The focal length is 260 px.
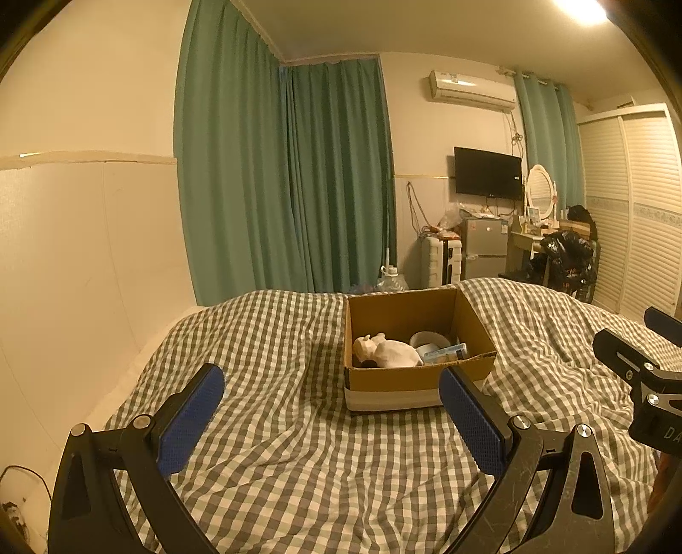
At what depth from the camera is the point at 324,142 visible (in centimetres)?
212.3

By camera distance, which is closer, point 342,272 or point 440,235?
point 440,235

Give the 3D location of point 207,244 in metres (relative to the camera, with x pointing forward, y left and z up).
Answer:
(1.076, 0.553, 0.213)

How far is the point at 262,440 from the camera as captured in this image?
25.0 cm

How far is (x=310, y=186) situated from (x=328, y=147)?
40.7 centimetres

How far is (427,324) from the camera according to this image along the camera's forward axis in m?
0.488

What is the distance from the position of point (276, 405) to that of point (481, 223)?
203.1 centimetres

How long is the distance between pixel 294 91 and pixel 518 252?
2567mm

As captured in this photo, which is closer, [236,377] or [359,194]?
[236,377]

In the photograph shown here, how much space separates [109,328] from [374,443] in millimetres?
634

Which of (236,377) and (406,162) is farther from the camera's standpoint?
(406,162)

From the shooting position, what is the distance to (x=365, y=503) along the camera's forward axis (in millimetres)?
201

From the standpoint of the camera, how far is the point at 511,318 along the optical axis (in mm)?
434

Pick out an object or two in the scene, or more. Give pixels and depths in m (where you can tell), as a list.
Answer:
- grey-and-white checked bedspread (299, 460): 0.241 m
- open brown cardboard box (409, 384): 0.317 m
- bed (277, 426)
- white plush toy (390, 352): 0.399 m

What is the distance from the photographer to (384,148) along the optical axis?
207.0cm

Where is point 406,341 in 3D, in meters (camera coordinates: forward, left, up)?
(0.506, -0.153, -0.098)

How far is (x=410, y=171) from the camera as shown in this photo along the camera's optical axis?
6.816 ft

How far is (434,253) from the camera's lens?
184.5cm
